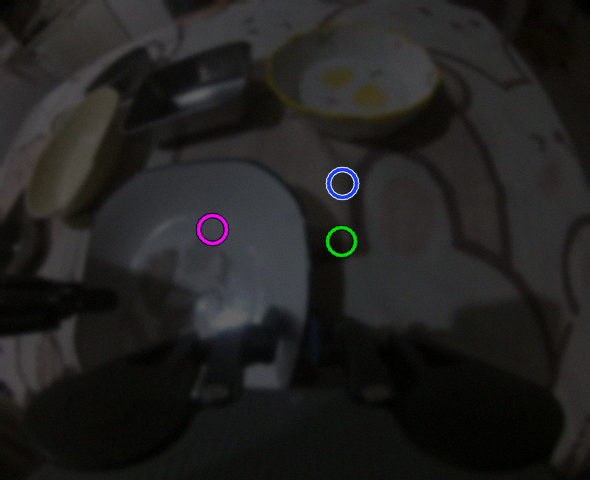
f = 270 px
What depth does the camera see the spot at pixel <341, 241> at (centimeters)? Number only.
19.3
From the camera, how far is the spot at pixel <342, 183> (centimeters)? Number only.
20.5
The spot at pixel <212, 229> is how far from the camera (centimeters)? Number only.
20.4
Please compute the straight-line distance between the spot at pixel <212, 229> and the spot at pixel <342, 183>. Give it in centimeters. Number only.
10.7
